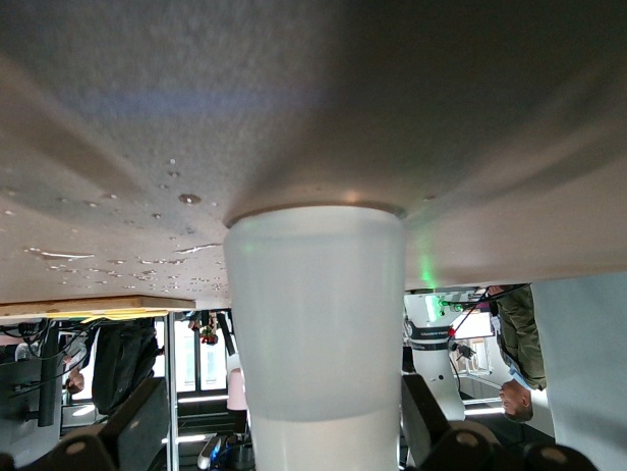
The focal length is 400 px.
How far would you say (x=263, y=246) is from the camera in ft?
0.41

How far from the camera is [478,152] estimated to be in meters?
0.09

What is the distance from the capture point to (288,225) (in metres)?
0.12

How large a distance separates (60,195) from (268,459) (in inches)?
4.12

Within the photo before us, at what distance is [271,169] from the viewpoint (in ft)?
0.31

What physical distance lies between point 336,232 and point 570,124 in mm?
66

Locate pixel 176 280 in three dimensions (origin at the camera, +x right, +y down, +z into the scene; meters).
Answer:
(-0.121, 0.040, 0.348)

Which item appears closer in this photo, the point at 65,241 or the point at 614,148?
the point at 614,148

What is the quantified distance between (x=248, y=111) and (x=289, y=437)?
10.4cm

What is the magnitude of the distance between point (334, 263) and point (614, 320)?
1.82 meters

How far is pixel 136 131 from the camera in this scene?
7.0cm

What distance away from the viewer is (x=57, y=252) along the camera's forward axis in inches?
6.99

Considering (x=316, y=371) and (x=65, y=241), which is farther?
(x=65, y=241)

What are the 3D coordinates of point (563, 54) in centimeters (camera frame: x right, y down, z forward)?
(3.6, -2.6, 5.6)

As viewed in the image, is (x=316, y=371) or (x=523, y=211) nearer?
(x=316, y=371)

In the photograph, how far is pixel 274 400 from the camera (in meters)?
0.13

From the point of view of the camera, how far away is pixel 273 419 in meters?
0.13
